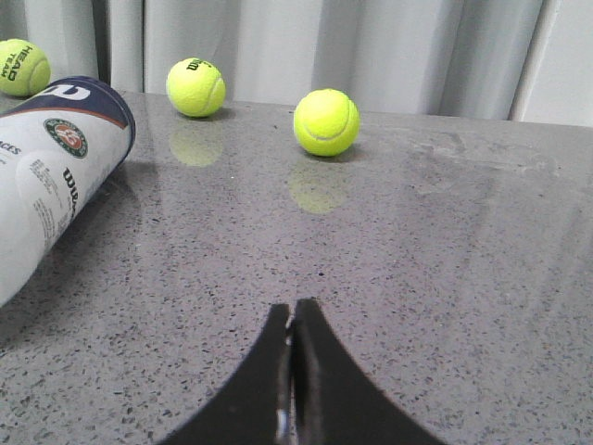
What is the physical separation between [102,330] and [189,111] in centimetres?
36.5

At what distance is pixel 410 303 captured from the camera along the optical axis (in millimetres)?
262

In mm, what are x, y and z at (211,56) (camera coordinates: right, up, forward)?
(-115, 219, 645)

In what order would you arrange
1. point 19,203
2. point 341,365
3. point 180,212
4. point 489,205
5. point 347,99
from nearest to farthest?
point 341,365, point 19,203, point 180,212, point 489,205, point 347,99

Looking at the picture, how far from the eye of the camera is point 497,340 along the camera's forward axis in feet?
0.790

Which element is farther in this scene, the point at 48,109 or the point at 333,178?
the point at 333,178

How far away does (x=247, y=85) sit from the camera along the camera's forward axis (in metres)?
0.665

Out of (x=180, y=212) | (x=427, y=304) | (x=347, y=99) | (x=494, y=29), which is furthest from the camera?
(x=494, y=29)

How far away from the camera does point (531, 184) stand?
455mm

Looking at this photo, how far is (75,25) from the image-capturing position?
1.974ft

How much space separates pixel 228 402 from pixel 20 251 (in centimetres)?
18.0

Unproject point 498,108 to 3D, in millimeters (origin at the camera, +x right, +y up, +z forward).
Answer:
(302, 153, 677)

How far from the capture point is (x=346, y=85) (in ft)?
2.170

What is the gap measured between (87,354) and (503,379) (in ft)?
0.629

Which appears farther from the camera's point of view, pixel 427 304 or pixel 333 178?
pixel 333 178

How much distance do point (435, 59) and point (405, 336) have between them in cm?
50.8

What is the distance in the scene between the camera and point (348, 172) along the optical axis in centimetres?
43.8

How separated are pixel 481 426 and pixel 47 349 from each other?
191 millimetres

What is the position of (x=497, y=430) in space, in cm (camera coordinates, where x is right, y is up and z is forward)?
(8.4, -9.1, 19.1)

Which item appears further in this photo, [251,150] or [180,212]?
[251,150]

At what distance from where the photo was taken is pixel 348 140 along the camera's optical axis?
45.7 centimetres

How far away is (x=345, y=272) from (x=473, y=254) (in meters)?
0.099

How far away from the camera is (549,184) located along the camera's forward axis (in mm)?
460
